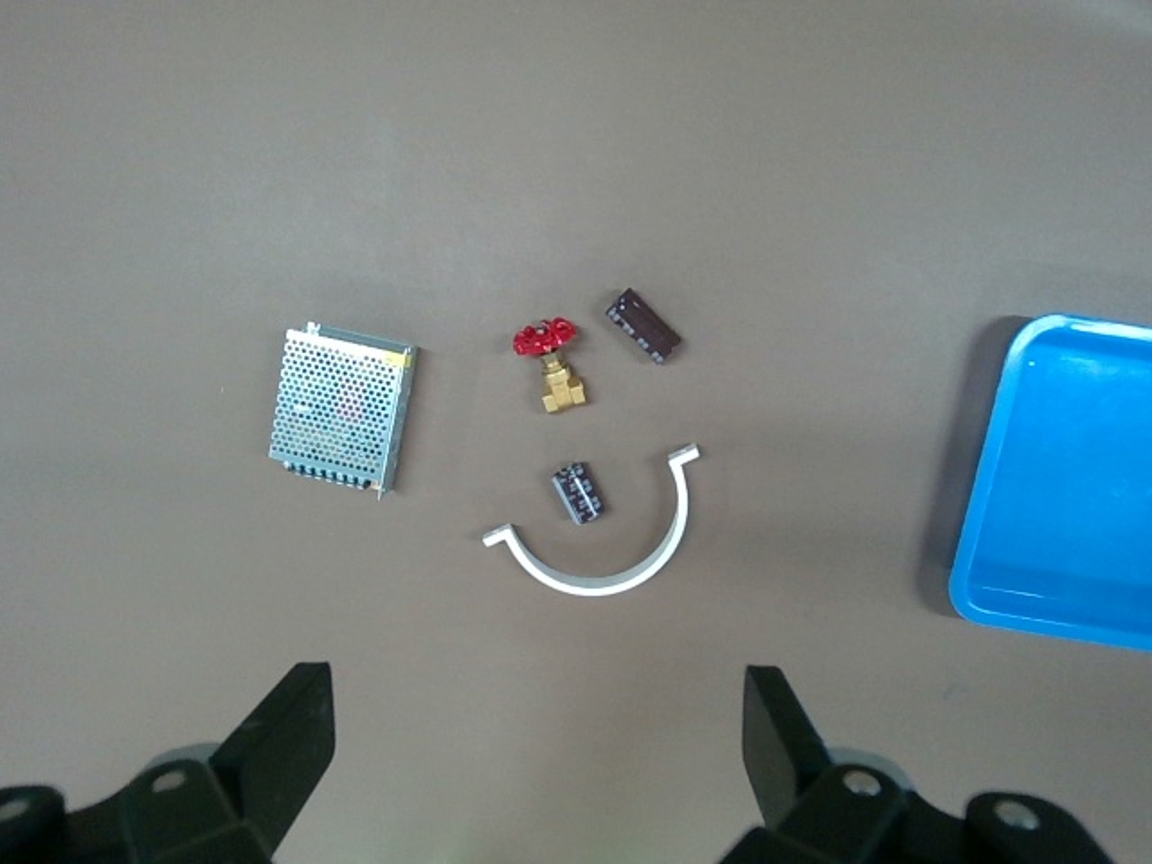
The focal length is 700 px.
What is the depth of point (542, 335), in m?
0.558
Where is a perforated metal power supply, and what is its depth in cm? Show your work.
Pixel: (346, 382)
Edge pixels: (326, 478), (353, 333)
Apparent size = √((353 − 326)² + (478 − 333)²) = 147 px
Real size ≈ 12.4 cm
Distance from the camera = focal length × real size / apparent size = 700 × 12.4 / 147 = 59.0 cm
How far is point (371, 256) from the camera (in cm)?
58.7
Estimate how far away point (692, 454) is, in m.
0.580
